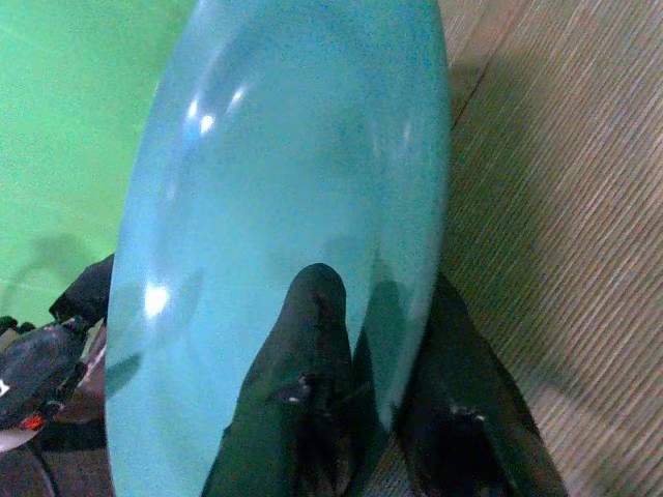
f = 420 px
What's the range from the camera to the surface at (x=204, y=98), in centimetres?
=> 19.9
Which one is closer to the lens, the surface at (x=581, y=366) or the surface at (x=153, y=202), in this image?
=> surface at (x=581, y=366)
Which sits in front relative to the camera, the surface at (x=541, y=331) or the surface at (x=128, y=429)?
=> surface at (x=541, y=331)
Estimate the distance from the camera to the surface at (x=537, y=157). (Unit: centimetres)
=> 10.7
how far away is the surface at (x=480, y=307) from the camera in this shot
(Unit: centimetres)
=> 10.4
